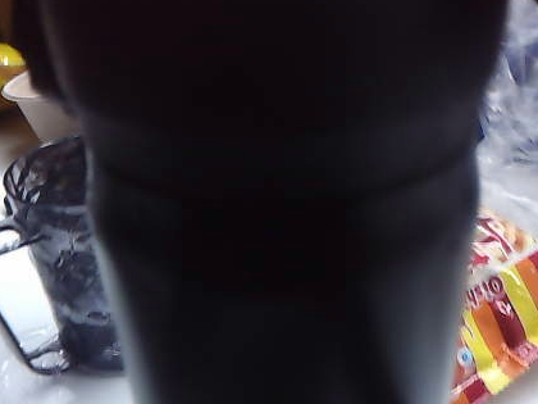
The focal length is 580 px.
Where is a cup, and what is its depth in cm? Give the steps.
Location: (44, 184)
Endpoints: (13, 163), (49, 372)
Apparent size = √((49 - 13)² + (372 - 163)²) = 212 px
Actual size ≈ 10.0 cm
Distance = focal length · actual size / apparent size = 580 · 10.0 / 212 = 27.4 cm
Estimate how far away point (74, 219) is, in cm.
23.7
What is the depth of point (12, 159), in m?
0.498
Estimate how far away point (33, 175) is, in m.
0.270
